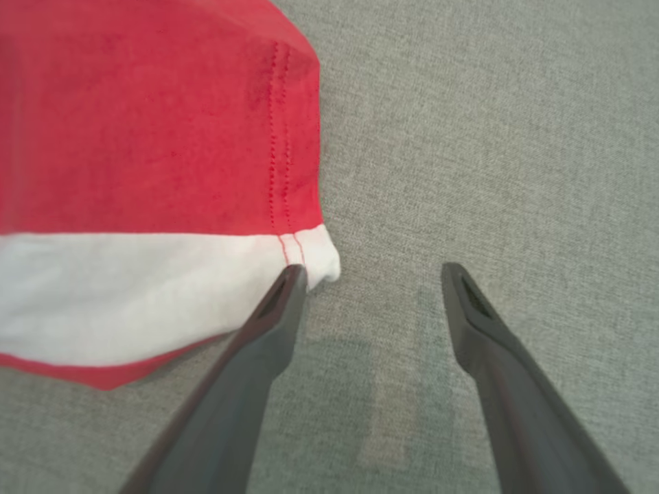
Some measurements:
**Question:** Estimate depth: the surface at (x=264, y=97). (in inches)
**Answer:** 4.3 inches.

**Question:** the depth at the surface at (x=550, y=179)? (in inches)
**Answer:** 5.6 inches.

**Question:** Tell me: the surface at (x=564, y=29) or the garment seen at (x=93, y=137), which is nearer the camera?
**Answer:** The garment seen at (x=93, y=137).

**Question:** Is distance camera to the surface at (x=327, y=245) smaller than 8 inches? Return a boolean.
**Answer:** True

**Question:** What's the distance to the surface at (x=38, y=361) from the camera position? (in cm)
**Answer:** 9.7 centimeters.

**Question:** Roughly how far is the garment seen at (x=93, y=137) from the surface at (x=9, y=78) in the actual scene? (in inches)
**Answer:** 0.9 inches.

